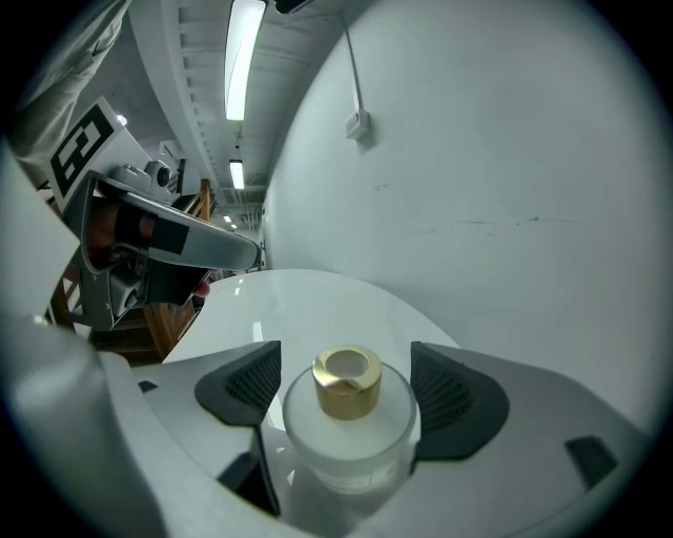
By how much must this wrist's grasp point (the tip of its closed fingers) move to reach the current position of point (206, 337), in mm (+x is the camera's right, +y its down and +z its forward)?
(-270, 96, 155)

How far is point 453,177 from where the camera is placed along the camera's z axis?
0.886 feet

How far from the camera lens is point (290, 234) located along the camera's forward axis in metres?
1.56

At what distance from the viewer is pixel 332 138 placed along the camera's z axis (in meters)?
0.66

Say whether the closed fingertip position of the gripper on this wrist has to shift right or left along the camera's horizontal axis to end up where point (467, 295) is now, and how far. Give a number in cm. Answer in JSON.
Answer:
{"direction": "right", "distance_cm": 27.9}

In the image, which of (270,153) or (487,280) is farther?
(270,153)

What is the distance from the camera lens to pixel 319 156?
31.76 inches

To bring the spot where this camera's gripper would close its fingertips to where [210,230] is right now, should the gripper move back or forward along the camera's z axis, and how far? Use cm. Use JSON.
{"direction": "back", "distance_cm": 2.0}

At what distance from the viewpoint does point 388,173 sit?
42.5 centimetres

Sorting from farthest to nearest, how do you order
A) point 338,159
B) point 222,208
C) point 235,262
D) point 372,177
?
point 222,208
point 338,159
point 372,177
point 235,262

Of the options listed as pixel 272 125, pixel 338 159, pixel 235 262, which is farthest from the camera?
pixel 272 125

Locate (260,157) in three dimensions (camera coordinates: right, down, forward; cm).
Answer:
(-142.2, -199.3, 238.4)

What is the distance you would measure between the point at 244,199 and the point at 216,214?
40.40 inches

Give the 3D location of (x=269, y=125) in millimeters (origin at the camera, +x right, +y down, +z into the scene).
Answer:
(-935, -1919, 1638)

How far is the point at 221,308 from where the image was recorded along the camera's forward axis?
408 millimetres

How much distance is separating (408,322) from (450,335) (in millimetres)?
143

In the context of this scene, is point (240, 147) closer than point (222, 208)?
Yes

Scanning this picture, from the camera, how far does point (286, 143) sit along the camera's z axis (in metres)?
1.45

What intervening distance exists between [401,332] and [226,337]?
335 mm

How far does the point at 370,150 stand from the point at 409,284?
0.46 m

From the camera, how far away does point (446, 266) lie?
31.9 centimetres

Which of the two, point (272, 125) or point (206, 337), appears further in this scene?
point (272, 125)

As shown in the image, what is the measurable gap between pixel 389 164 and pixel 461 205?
25.0 cm

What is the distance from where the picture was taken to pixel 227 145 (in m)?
1.83

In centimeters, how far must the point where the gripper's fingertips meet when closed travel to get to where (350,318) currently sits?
22.8

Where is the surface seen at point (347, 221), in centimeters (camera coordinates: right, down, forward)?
(3.7, -19.1, 64.8)

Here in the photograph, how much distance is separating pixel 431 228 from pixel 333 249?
50.8cm
